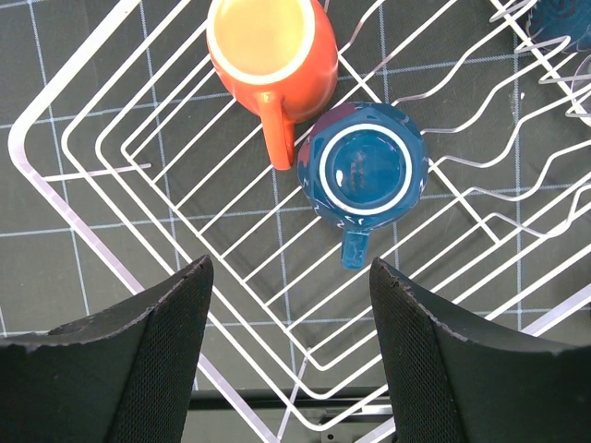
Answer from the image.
Should a planner that only sees the left half of the picture be able to grasp the dish rack at (501, 228)?
No.
Suppose the orange mug at (273, 53) got nudged directly away from the blue mug at (362, 157). Would it move to the right or left in the image?
Left.
If the blue mug at (362, 157) is tapped gently on its right side as the camera sees it, so it shifts a bit, are the orange mug at (273, 53) and the blue mug at (362, 157) closer together or further apart afterwards?
Closer together.
